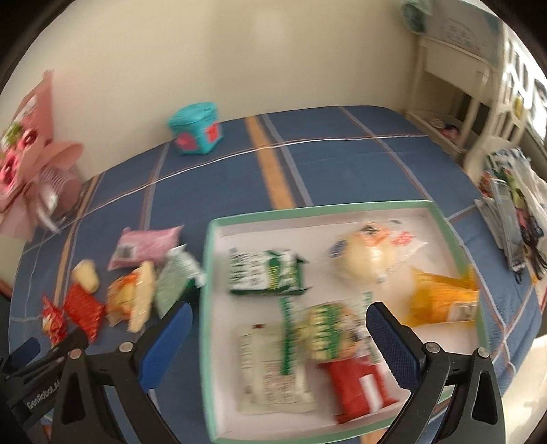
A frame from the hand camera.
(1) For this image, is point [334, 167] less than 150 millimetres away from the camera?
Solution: No
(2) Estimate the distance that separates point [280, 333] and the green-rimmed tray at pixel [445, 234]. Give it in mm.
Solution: About 237 millimetres
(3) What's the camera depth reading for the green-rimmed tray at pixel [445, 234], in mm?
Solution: About 208 millimetres
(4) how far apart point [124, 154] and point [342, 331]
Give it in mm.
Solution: About 569 millimetres
